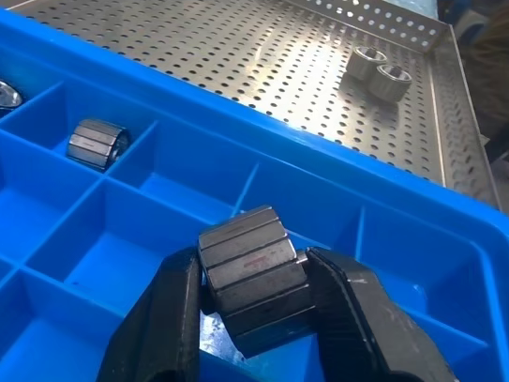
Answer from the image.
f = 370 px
Does the width of the metal roller at x=389, y=83 exceed 3 inches? True or false?
Answer: false
Which has more distance from the camera: the blue tray at x=37, y=247 or the metal roller at x=389, y=83? Tell me briefly.
Answer: The more distant is the metal roller.
